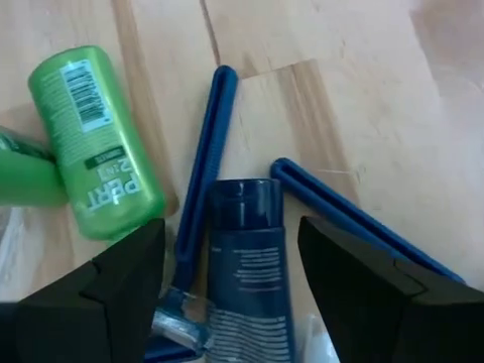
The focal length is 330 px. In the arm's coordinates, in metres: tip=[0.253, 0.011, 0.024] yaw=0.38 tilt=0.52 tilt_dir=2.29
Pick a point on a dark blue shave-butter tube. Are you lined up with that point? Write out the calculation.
Dark blue shave-butter tube: at (248, 288)
Going straight down, the gripper lands at: (242, 233)
Offset right in the image ~ 0.002 m
Offset up in the image ~ -0.020 m
Image right, in the arm's axes = (cos(yaw), sin(yaw)) = (cos(0.38), sin(0.38)) = (0.929, 0.371)
Image up, in the arm's axes = (-sin(yaw), cos(yaw)) = (-0.371, 0.929)
Move = offset right * image right + offset up * image up = 0.002 * (0.929, 0.371) + (-0.020) * (-0.371, 0.929) = (0.009, -0.018) m
New position = tip + move = (0.253, 0.011) + (0.009, -0.018) = (0.262, -0.007) m
Length of the move = sqrt(0.009**2 + (-0.018)**2) = 0.02012 m
Lined up (within 0.02 m)? 0.02012 >= 0.02, so no
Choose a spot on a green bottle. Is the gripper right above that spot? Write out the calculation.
Green bottle: at (114, 191)
Going straight down, the gripper lands at: (242, 233)
Offset right in the image ~ -0.048 m
Offset up in the image ~ 0.016 m
Image right, in the arm's axes = (cos(yaw), sin(yaw)) = (cos(0.38), sin(0.38)) = (0.929, 0.371)
Image up, in the arm's axes = (-sin(yaw), cos(yaw)) = (-0.371, 0.929)
Move = offset right * image right + offset up * image up = -0.048 * (0.929, 0.371) + 0.016 * (-0.371, 0.929) = (-0.051, -0.003) m
New position = tip + move = (0.253, 0.011) + (-0.051, -0.003) = (0.202, 0.008) m
Length of the move = sqrt((-0.051)**2 + (-0.003)**2) = 0.051 m
Lined up (within 0.02 m)? 0.051 >= 0.02, so no
